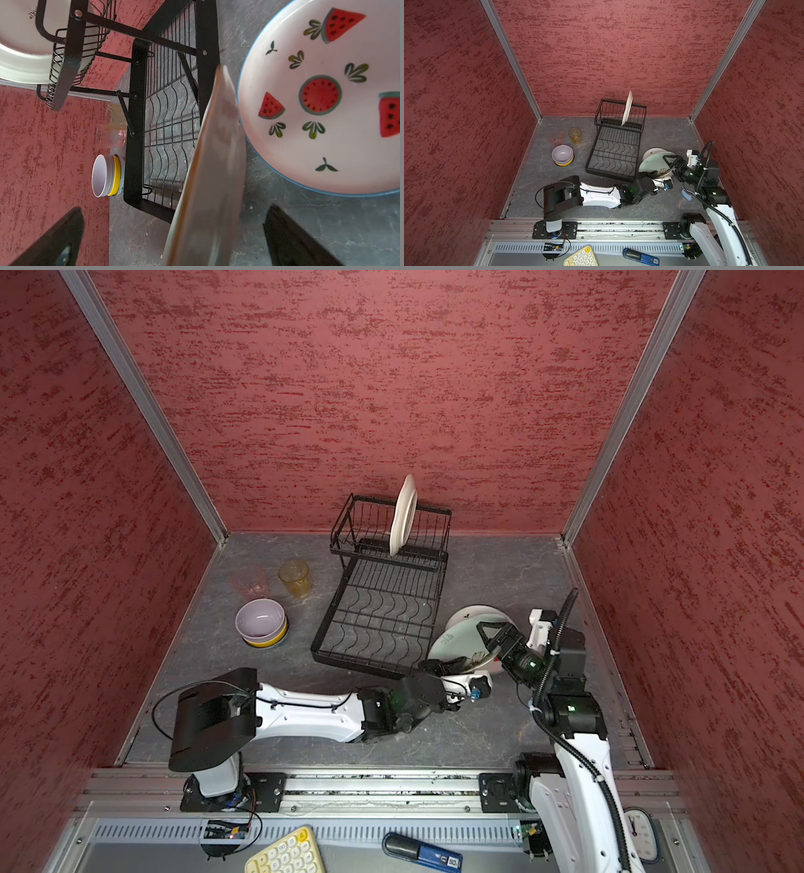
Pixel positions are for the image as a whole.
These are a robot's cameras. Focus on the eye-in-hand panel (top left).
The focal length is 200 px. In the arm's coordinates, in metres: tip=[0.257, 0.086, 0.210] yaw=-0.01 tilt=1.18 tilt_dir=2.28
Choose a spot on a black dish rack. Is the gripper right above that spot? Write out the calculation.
Black dish rack: at (168, 90)
Where the gripper would land: (329, 195)
Error right in the image ≈ -0.278 m
Error up in the image ≈ 0.195 m
Image right, in the arm's axes = (cos(yaw), sin(yaw)) = (cos(-0.01), sin(-0.01)) = (1.000, -0.010)
Image up, in the arm's axes = (-sin(yaw), cos(yaw)) = (0.010, 1.000)
Move = error right * image right + error up * image up = -0.278 * (1.000, -0.010) + 0.195 * (0.010, 1.000) = (-0.276, 0.198) m
Target = tip + move = (0.257, 0.086) + (-0.276, 0.198) = (-0.019, 0.284) m
Distance to move = sqrt((-0.276)^2 + 0.198^2) = 0.340 m
Lined up (within 0.02 m)? 0.340 >= 0.02, so no
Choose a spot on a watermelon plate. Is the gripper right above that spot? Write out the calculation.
Watermelon plate: at (348, 83)
Where the gripper would land: (329, 195)
Error right in the image ≈ 0.032 m
Error up in the image ≈ 0.098 m
Image right, in the arm's axes = (cos(yaw), sin(yaw)) = (cos(-0.01), sin(-0.01)) = (1.000, -0.010)
Image up, in the arm's axes = (-sin(yaw), cos(yaw)) = (0.010, 1.000)
Move = error right * image right + error up * image up = 0.032 * (1.000, -0.010) + 0.098 * (0.010, 1.000) = (0.033, 0.098) m
Target = tip + move = (0.257, 0.086) + (0.033, 0.098) = (0.290, 0.184) m
Distance to move = sqrt(0.033^2 + 0.098^2) = 0.103 m
Lined up (within 0.02 m)? 0.103 >= 0.02, so no
